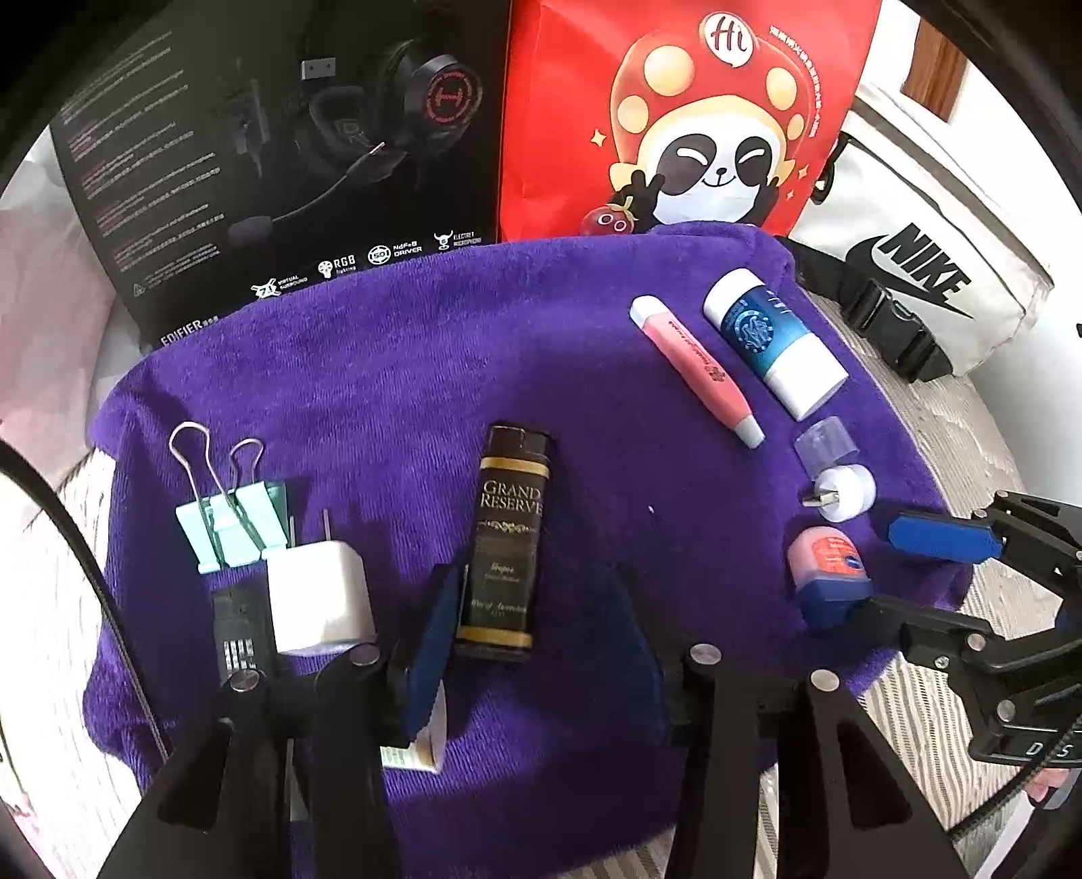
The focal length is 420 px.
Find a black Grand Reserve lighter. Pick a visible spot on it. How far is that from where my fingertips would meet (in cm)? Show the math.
Where the fingertips would meet: pixel (533, 577), depth: about 13.1 cm
Black Grand Reserve lighter: pixel (501, 575), depth: about 12.0 cm
Forward = object depth - fingertip depth = 12.0 - 13.1 = -1.1 cm
Right of the fingertips: about -0.9 cm
Down from the fingertips: about -0.3 cm
Total distance = sqrt(forward^2 + right^2 + down^2) = sqrt((-1.1)^2 + (-0.9)^2 + (-0.3)^2) = 1.5 cm
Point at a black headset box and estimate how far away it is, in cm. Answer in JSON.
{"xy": [234, 197], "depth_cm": 11.6}
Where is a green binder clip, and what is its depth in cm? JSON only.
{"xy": [230, 529], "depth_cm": 11.3}
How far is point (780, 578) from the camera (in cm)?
13.6
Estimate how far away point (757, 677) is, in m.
0.068
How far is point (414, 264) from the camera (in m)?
0.150
